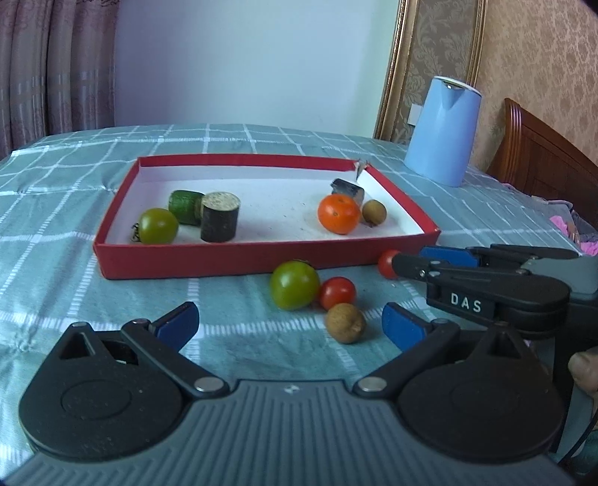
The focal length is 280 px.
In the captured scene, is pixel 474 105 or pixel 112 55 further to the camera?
pixel 112 55

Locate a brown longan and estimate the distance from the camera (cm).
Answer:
(345, 322), 16.5 cm

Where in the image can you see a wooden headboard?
[542,161]

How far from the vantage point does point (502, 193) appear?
0.623 meters

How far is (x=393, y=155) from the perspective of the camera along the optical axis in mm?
646

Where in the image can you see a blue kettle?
(443, 131)

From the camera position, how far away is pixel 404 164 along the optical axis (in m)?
0.594

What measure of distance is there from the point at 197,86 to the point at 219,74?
10.8 centimetres

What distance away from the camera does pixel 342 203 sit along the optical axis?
27.7 centimetres

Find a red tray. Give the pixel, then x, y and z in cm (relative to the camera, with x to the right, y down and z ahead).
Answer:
(232,258), at (-4.3, 1.5, 19.8)

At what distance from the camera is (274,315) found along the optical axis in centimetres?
18.7

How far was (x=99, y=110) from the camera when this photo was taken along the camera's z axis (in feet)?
3.242

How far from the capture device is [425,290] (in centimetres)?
23.1

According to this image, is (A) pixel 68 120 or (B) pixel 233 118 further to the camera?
(B) pixel 233 118

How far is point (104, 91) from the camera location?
96.5cm

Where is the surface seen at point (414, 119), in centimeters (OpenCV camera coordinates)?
(50.8, -48.4, 99.7)

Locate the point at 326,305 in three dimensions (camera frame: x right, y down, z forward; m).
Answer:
(0.024, 0.047, 0.188)

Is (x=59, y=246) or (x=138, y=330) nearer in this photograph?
(x=138, y=330)

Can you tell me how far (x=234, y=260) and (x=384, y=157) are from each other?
51.3 centimetres

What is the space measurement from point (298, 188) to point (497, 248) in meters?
0.250

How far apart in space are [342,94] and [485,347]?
117.7 cm

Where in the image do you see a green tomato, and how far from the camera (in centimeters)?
(158, 225), 20.5 centimeters
